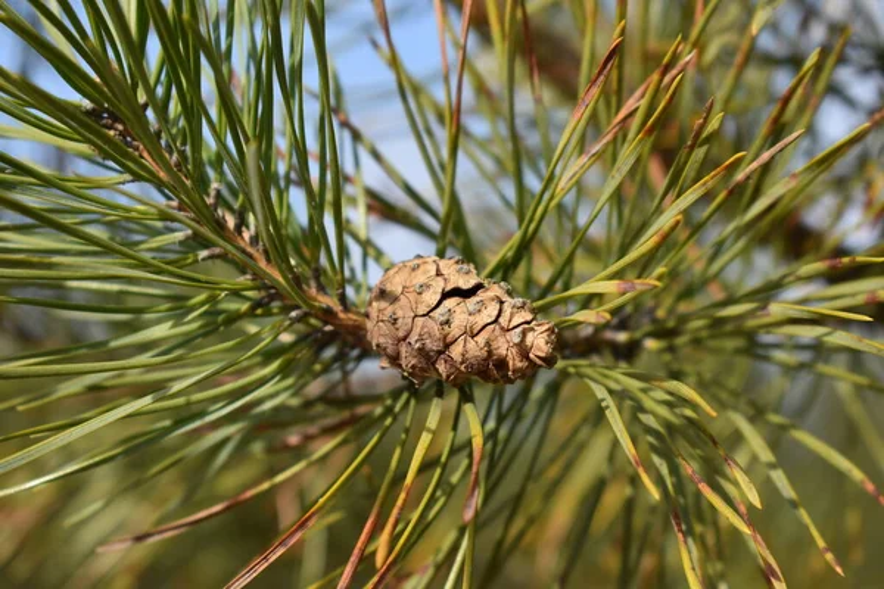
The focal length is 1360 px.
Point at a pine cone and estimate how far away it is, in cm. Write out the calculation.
Pixel: (455, 324)
Endpoints: (369, 301), (554, 352)
Size in the image = √((554 − 369)² + (352 − 301)²) = 192 px
Real size ≈ 3.8 cm
Distance from the camera = focal length × real size ÷ size in the image = 1360 × 3.8 ÷ 192 = 26.9 cm
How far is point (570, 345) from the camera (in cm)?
32.7
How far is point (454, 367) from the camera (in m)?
0.268
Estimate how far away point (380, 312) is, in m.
0.277
